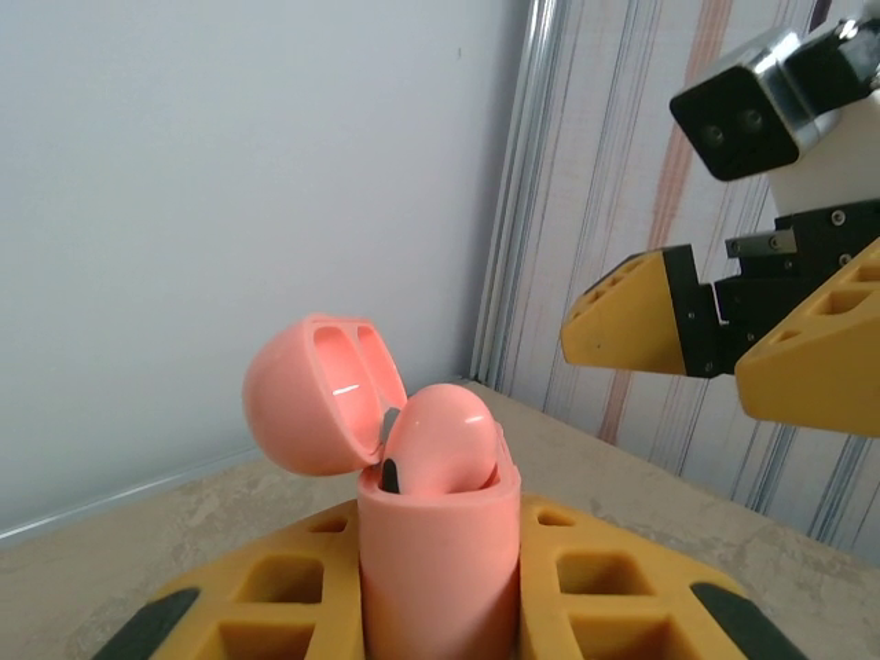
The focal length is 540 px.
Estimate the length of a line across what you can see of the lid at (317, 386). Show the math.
Real size: about 2.0 cm
Edges: (288, 327), (359, 469)
Size in the image = sqrt((359 - 288)^2 + (469 - 327)^2) = 159 px
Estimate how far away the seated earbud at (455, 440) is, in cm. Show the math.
Real size: about 1.4 cm
Edges: (388, 440), (497, 440)
Size in the image = 497 - 388 = 109 px
Depth = focal length * real size / size in the image = 540 * 1.4 / 109 = 6.9 cm
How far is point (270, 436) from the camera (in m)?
0.066
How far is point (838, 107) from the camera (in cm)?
17.4
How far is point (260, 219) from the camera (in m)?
0.661
